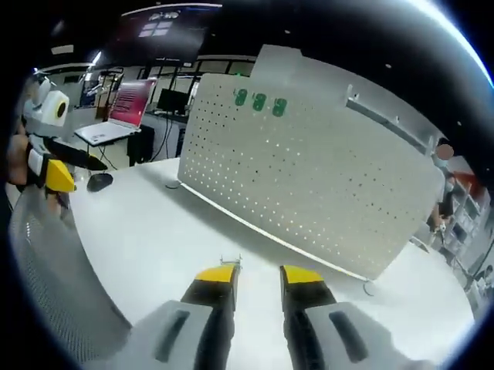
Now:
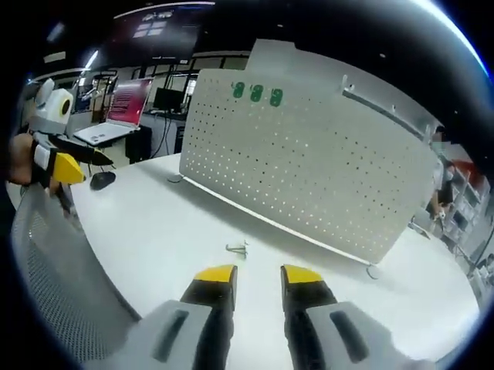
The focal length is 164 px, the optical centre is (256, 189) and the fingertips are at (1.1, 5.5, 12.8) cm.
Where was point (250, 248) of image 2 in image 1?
[244, 262]
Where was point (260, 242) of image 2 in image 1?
[256, 256]
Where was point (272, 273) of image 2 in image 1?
[271, 277]
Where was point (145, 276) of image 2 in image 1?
[140, 282]
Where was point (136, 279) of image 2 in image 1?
[130, 284]
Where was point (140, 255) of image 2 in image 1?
[134, 261]
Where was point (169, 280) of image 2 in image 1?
[164, 286]
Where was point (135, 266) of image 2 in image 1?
[129, 272]
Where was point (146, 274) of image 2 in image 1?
[140, 280]
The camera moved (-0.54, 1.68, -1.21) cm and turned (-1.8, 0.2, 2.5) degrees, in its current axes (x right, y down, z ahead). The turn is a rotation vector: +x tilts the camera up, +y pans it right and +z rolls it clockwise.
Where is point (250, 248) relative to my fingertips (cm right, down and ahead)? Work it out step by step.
Same point in image 1: (244, 262)
Lens distortion: small
Corrected for the turn = (244, 262) rotated by (1.8, -0.2, -2.5) degrees = (247, 256)
Disparity in y = 256 − 248 = 8 px, too small to triangulate
Depth by eye ≈ 34.1 cm
Right of the camera ≈ -1.5 cm
Down from the camera ≈ 13.0 cm
From the fingertips = (right, down, depth) − fingertips = (-1.5, 13.0, 34.1) − (1.1, 5.5, 12.8) = (-2.6, 7.5, 21.3) cm
Between the fingers? no
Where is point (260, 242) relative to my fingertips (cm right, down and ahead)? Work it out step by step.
Same point in image 1: (256, 256)
Lens distortion: small
Corrected for the turn = (256, 256) rotated by (1.8, -0.2, -2.5) degrees = (258, 250)
Disparity in y = 250 − 242 = 8 px, too small to triangulate
Depth by eye ≈ 36.8 cm
Right of the camera ≈ 0.9 cm
Down from the camera ≈ 12.4 cm
From the fingertips = (right, down, depth) − fingertips = (0.9, 12.4, 36.8) − (1.1, 5.5, 12.8) = (-0.2, 6.9, 24.0) cm
Between the fingers? no
